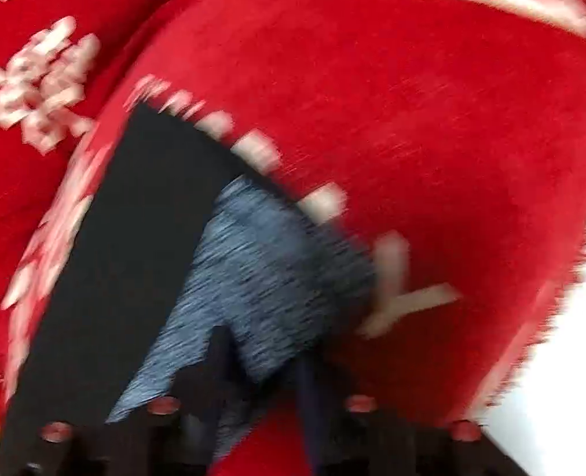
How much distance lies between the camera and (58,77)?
17.63 inches

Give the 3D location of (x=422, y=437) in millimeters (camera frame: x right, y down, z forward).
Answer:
(32, 46, 72)

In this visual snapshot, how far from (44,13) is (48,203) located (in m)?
0.345

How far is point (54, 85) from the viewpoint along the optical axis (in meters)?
0.452

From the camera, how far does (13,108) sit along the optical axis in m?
0.430

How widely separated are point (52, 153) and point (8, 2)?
0.294 metres

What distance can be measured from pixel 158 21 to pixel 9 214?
0.431m

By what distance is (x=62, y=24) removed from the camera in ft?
1.346

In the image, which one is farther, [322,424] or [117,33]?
[117,33]

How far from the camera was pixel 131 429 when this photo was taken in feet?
0.214

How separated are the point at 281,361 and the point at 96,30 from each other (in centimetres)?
58.8

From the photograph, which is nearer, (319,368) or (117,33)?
(319,368)

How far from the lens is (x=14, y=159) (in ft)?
1.544

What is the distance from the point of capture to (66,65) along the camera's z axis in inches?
17.50

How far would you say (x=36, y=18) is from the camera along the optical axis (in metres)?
0.384

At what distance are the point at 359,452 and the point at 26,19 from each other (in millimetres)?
667

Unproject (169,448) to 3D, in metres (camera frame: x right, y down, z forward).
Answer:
(-0.026, 0.046, 0.065)

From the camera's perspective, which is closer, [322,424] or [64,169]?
[322,424]

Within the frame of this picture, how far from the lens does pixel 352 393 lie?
0.085 meters

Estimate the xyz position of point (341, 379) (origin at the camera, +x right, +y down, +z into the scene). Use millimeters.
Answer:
(14, 38, 92)
